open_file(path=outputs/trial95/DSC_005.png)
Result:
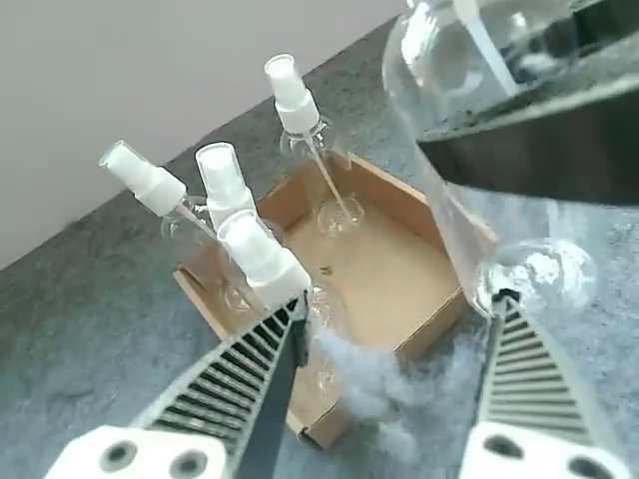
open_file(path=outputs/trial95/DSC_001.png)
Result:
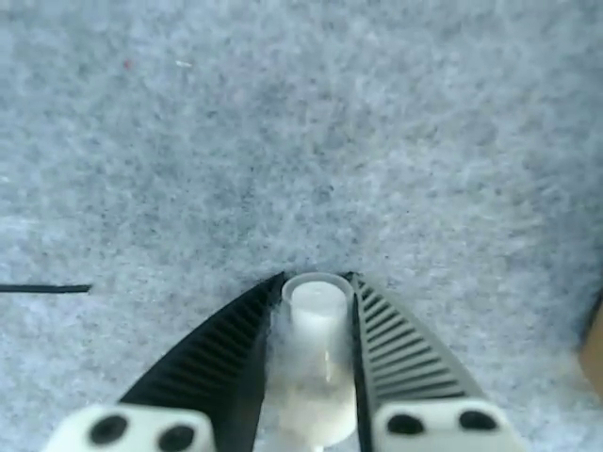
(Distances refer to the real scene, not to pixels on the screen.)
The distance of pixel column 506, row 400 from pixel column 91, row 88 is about 15.0cm.
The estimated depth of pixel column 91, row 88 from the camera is 8.9cm.
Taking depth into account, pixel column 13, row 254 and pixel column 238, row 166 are 7.0cm apart.
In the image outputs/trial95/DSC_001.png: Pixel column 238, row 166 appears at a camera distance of 9.8cm.
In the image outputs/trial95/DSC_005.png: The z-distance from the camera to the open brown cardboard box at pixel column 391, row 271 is 31.0cm.
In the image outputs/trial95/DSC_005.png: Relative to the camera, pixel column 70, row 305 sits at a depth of 38.0cm.
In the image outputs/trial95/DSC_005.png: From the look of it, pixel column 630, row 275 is 26.5cm from the camera.
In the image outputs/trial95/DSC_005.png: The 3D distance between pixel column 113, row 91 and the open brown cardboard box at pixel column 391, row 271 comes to 29.2cm.
